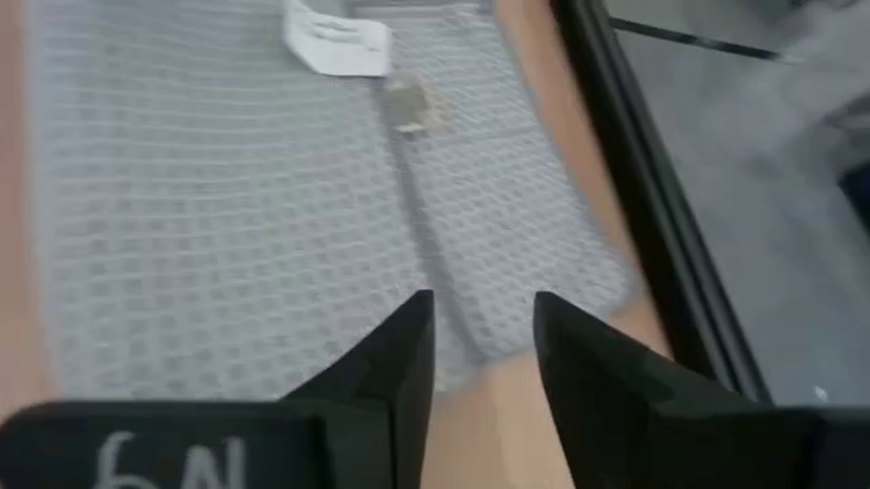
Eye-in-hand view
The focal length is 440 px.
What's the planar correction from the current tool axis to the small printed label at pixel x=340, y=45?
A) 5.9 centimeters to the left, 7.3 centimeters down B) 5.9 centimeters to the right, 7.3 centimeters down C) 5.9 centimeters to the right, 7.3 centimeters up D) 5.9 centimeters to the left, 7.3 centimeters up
D
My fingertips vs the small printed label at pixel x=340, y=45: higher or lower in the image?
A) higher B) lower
B
